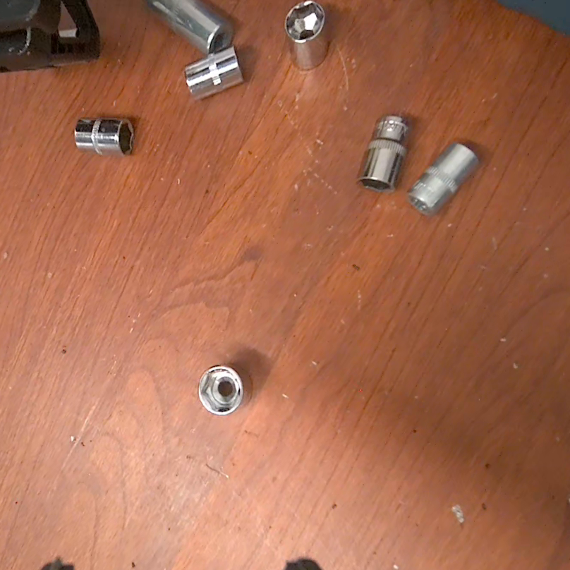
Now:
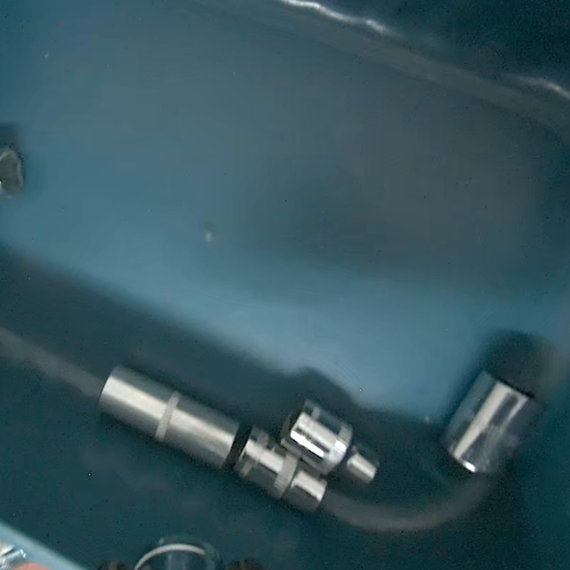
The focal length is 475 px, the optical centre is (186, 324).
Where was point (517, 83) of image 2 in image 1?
out of view
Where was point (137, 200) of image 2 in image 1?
out of view
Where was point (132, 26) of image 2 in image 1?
out of view
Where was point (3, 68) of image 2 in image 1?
out of view
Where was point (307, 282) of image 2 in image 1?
out of view
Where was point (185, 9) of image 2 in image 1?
out of view
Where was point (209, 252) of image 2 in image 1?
out of view
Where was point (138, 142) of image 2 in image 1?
out of view
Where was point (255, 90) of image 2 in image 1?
out of view
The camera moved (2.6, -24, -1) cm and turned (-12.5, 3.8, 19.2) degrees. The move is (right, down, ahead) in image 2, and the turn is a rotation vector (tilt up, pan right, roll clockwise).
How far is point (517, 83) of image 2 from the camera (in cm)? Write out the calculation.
Match in image 1: out of view, so can't triangulate
Estimated depth ~ 12.8 cm
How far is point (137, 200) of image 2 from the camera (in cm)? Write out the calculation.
Match in image 1: out of view, so can't triangulate
Estimated depth ~ 16.1 cm
